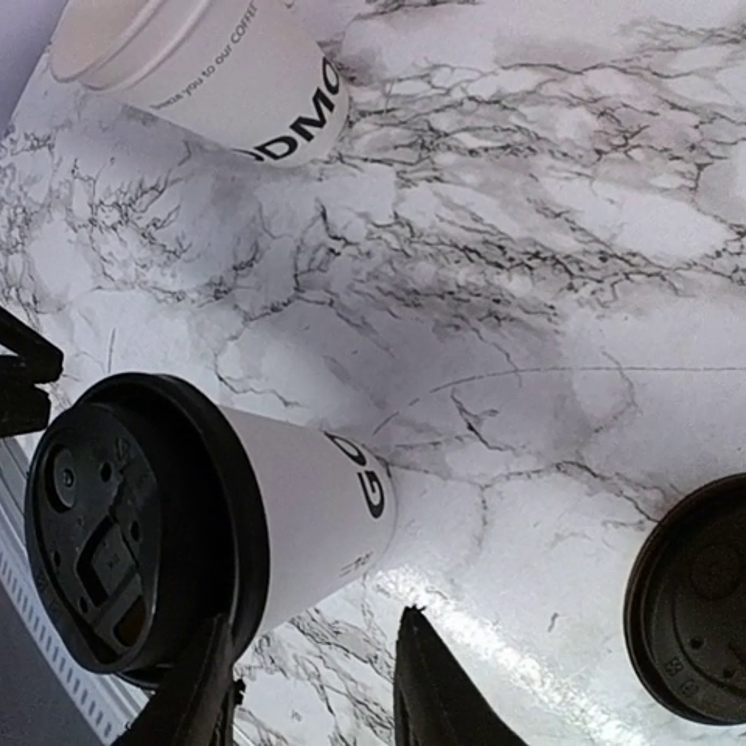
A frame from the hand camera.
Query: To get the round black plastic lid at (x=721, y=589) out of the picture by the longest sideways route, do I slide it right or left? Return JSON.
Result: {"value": "left"}
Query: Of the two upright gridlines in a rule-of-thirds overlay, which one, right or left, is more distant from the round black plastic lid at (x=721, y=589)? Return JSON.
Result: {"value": "left"}
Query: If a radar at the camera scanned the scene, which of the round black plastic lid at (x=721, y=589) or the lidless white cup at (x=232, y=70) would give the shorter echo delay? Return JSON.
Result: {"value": "the round black plastic lid"}
